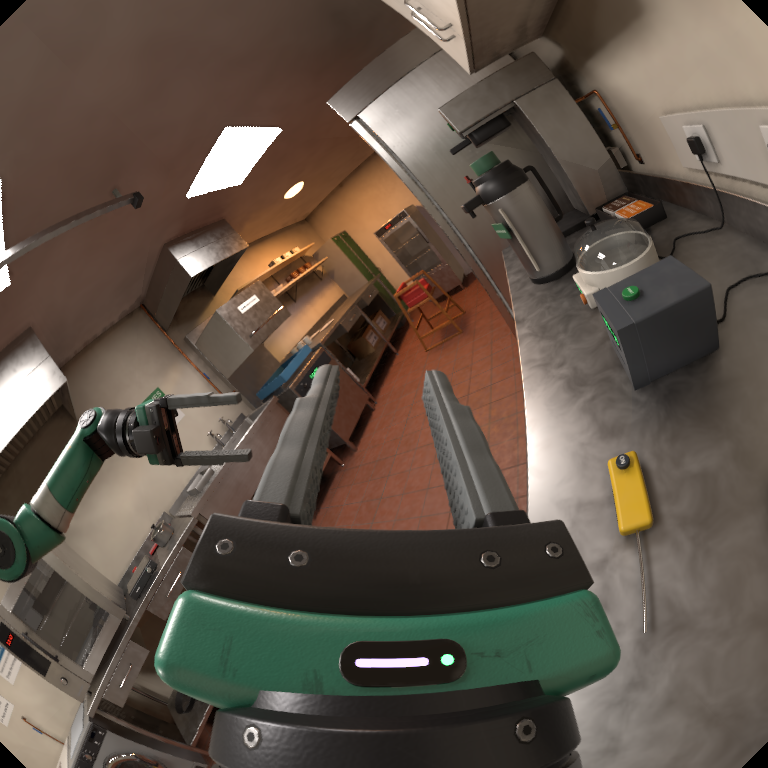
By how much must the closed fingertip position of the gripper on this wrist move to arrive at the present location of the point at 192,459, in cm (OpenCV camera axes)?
(-24.1, 9.7, 17.4)

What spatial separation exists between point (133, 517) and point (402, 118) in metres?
3.057

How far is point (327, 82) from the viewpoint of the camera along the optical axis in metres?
1.454

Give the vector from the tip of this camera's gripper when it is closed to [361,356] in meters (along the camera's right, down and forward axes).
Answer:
(-0.295, -0.361, 3.974)

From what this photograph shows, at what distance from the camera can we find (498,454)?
167.2 centimetres

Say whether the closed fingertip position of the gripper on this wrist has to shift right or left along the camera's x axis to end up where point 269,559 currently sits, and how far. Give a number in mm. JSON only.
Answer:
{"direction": "left", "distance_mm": 20}

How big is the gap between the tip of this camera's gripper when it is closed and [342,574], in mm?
124

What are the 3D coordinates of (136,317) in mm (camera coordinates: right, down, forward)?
(-2319, -623, 2285)

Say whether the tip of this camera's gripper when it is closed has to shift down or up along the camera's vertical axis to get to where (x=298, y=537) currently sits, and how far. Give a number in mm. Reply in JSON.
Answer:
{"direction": "down", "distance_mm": 32}

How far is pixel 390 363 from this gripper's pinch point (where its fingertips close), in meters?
3.885

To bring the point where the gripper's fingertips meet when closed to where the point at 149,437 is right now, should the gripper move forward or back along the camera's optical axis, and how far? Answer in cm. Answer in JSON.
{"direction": "forward", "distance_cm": 13.1}

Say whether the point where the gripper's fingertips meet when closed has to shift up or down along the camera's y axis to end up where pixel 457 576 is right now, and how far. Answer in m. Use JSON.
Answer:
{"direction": "down", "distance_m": 0.037}

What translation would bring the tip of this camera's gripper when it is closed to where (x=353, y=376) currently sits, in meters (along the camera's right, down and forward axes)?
(-0.313, -0.076, 3.079)

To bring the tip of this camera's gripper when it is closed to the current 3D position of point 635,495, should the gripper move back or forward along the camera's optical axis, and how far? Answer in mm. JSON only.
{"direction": "forward", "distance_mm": 80}

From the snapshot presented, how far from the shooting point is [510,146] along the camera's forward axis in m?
1.021

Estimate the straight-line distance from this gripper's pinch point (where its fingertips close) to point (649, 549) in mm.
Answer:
320

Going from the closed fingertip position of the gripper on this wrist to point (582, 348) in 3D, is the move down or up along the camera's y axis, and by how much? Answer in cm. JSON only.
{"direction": "up", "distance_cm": 6.4}

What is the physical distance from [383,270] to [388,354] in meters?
1.702

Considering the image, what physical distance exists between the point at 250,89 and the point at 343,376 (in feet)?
8.357

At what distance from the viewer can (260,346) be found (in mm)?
3195
